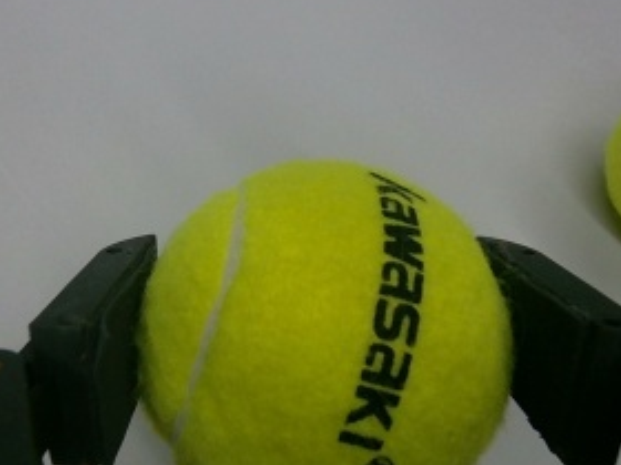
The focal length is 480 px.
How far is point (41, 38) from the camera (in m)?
0.18
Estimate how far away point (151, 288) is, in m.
0.08
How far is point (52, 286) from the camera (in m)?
0.14
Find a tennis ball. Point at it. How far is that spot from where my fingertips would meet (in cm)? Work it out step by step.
Where the fingertips would meet: pixel (311, 275), depth ≈ 11.2 cm
Tennis ball: pixel (324, 333), depth ≈ 6.4 cm
Forward = object depth − fingertip depth = 6.4 − 11.2 = -4.8 cm
Right of the fingertips ≈ -0.2 cm
Down from the fingertips ≈ 0.4 cm
Distance = √(forward² + right² + down²) = √((-4.8)² + (-0.2)² + 0.4²) = 4.8 cm
